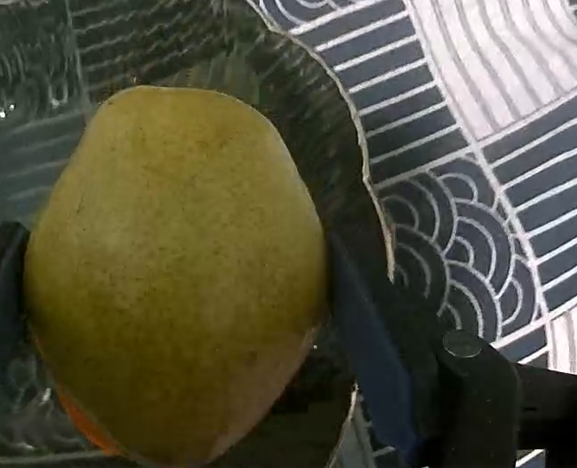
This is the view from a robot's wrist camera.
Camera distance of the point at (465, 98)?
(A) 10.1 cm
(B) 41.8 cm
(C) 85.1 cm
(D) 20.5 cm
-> D
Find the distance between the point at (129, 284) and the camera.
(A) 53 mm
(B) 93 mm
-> B
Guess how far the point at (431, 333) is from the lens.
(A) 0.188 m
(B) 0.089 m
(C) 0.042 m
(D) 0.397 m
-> B
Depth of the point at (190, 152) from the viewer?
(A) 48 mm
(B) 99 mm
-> B
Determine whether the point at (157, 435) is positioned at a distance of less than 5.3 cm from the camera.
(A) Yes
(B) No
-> B
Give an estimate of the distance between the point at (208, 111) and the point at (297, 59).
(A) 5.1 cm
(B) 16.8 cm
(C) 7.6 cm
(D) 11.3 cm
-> C
